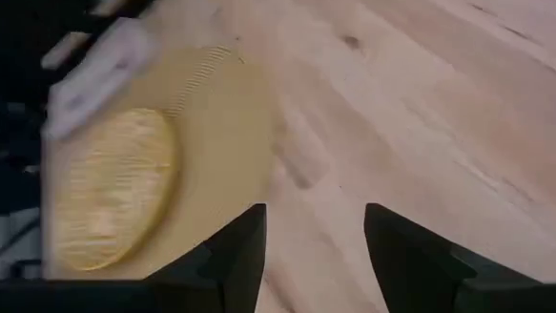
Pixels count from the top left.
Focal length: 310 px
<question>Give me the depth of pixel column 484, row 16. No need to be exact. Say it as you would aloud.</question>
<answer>Twenty-eight centimetres</answer>
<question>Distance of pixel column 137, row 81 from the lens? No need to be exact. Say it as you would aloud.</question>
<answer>Fifty-one centimetres</answer>
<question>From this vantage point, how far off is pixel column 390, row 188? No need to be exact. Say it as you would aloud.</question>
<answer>Twenty-five centimetres</answer>
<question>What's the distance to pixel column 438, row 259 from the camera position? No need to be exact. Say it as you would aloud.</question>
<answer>Six centimetres</answer>
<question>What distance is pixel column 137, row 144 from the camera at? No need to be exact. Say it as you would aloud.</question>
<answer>Forty-two centimetres</answer>
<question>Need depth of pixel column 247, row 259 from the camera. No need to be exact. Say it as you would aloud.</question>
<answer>Seven centimetres</answer>
